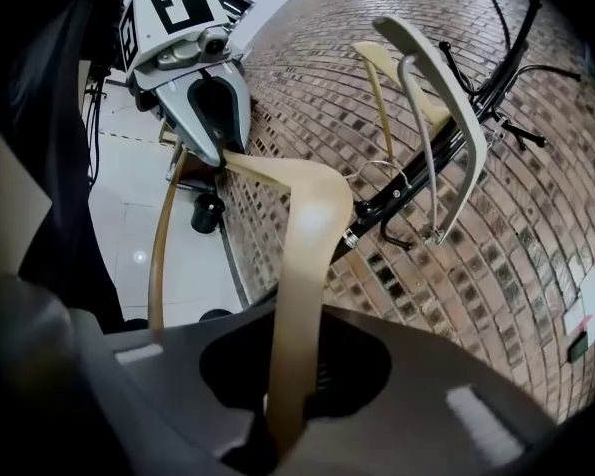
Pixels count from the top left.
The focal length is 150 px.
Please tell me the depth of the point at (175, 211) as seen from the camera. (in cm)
110.8 centimeters
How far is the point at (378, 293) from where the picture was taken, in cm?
45.2 centimeters
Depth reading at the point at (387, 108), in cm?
40.9 centimeters
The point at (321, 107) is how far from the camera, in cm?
61.2 centimeters
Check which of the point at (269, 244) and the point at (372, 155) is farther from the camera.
the point at (269, 244)
